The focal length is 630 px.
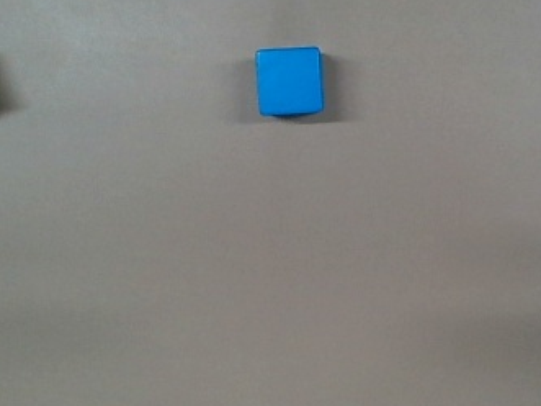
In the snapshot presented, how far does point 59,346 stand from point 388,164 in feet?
1.124

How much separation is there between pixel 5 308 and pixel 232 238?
22.2cm

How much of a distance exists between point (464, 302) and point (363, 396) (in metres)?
0.127

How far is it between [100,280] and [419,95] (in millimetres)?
326

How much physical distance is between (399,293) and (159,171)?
0.774 feet

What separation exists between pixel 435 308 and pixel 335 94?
0.207m

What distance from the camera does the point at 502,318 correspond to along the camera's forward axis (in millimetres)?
541

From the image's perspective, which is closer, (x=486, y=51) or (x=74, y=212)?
(x=486, y=51)

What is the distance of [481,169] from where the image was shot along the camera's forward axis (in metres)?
0.524

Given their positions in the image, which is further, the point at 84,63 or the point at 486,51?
the point at 84,63

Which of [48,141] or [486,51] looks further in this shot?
[48,141]

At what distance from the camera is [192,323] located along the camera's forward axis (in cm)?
58.2

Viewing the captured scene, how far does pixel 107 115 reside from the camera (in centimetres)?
56.3

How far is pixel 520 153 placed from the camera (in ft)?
1.697

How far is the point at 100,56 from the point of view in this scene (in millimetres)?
556

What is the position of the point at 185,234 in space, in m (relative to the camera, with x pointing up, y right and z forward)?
(-0.028, -0.073, 0.569)

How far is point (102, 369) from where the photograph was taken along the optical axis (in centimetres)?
60.1

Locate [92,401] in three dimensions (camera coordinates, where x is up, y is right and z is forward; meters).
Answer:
(-0.185, -0.164, 0.608)

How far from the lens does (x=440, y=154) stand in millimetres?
527

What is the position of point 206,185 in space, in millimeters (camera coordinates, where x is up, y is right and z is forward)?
(15, -54, 560)

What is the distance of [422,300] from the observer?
54.9 centimetres
